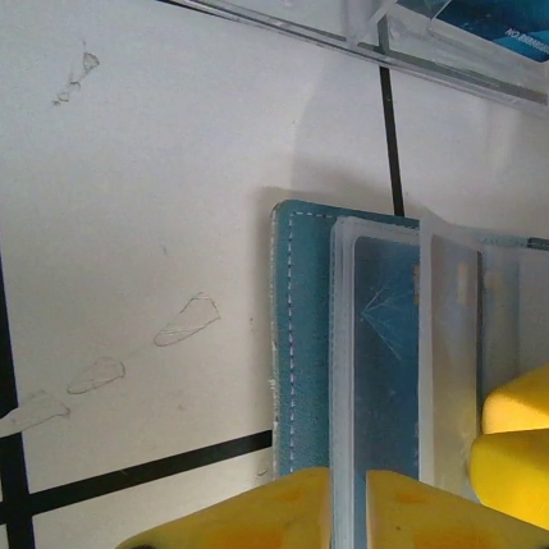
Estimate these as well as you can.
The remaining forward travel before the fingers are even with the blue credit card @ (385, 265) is 50 millimetres.
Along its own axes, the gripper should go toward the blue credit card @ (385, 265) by 10 millimetres right and 26 millimetres up.
